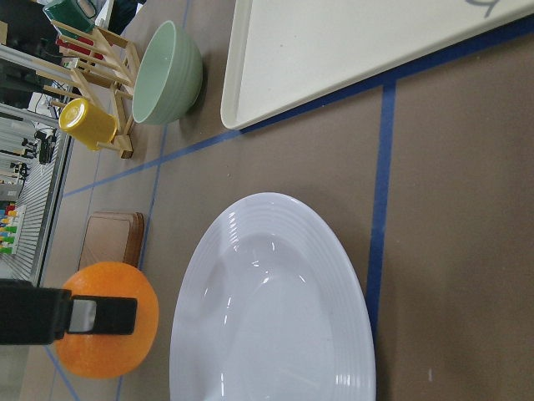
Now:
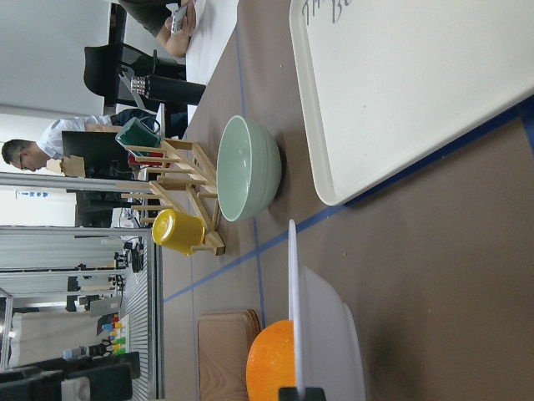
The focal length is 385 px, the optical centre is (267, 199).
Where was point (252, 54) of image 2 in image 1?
out of view
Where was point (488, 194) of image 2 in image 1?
[341, 143]
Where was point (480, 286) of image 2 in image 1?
hidden
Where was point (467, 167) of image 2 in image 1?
[335, 118]
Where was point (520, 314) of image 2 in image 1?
hidden
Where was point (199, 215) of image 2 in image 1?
[116, 116]
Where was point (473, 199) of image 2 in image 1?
[331, 145]
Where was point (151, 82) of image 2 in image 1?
out of view
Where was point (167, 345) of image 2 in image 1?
[56, 238]
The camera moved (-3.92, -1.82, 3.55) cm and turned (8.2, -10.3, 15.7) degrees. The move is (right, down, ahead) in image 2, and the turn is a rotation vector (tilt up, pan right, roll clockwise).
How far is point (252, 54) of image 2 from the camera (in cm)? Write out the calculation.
Match in image 1: out of view, so can't triangulate
Depth by eye ≈ 59.5 cm
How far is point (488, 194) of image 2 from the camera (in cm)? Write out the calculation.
Match in image 1: (341, 143)
Lens distortion: small
Without the rotation = (341, 143) rotated by (-8.2, 10.3, -15.7) degrees = (402, 168)
Disparity in x = 402 − 488 = -86 px
Pixels from centre = 402 − 267 = 135 px
Depth = (focal length × move right − pixels from centre × move ahead) / disparity = (385 × (-3.92) − 135 × 3.55) / (-86) = (-1509.2 − 479.25) / (-86) = -1988.45 / (-86) = 23.1 cm
